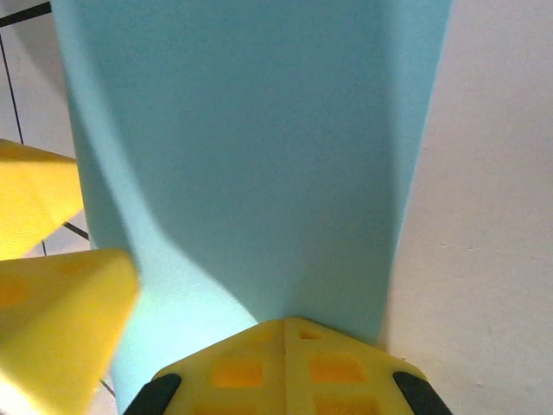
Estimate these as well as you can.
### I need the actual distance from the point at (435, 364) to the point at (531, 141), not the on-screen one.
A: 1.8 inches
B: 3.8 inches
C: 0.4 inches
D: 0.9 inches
A

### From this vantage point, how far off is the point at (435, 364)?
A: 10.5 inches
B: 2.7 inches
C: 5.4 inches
B

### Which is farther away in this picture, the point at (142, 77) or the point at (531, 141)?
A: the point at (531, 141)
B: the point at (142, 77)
B

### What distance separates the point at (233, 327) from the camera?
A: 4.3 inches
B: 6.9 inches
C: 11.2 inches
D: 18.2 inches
A

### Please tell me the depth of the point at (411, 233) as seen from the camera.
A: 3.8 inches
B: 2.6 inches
B

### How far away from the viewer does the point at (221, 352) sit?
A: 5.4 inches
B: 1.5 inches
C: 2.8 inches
C

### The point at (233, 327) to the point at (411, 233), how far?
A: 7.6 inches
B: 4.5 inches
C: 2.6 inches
C

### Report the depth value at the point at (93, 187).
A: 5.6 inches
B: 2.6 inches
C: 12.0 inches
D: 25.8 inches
A

